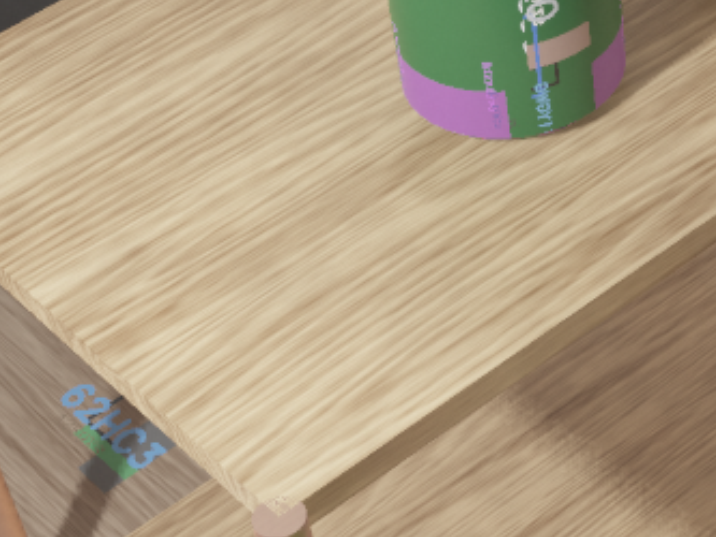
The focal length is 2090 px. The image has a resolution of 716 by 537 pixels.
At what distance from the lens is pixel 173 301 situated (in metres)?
0.75

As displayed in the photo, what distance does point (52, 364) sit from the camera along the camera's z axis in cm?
121.3

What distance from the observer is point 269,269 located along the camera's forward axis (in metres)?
0.76

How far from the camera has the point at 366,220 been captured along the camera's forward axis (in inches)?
30.21

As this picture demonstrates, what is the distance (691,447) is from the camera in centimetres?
107.7
